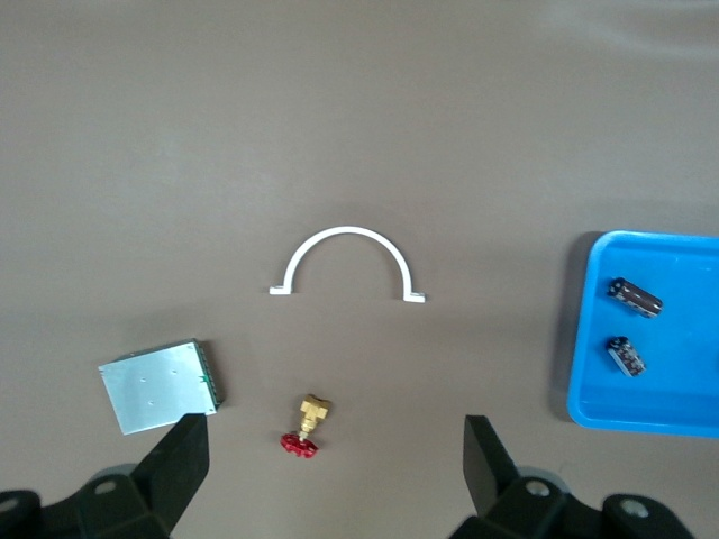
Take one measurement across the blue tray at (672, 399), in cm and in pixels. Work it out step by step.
Real size ≈ 26.2 cm
Opposite edges: (642, 431), (656, 233)
Size in pixels = sqrt((656 - 642)^2 + (431 - 233)^2) = 198 px
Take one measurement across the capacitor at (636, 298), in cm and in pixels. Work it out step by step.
Real size ≈ 6.9 cm
Opposite edges: (610, 283), (660, 312)
Size in pixels = sqrt((660 - 610)^2 + (312 - 283)^2) = 58 px
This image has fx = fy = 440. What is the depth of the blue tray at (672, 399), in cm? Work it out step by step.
Distance from the camera = focal length * real size / size in pixels = 440 * 26.2 / 198 = 58.2 cm
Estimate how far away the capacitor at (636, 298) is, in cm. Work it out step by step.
Distance from the camera = focal length * real size / size in pixels = 440 * 6.9 / 58 = 52.3 cm
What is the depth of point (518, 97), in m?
0.55
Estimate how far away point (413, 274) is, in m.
0.58
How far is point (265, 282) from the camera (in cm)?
58.0
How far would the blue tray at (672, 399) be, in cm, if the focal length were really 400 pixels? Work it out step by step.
Distance from the camera = focal length * real size / size in pixels = 400 * 26.2 / 198 = 52.9 cm
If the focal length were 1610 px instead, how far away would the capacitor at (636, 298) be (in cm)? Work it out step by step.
Distance from the camera = focal length * real size / size in pixels = 1610 * 6.9 / 58 = 191.5 cm
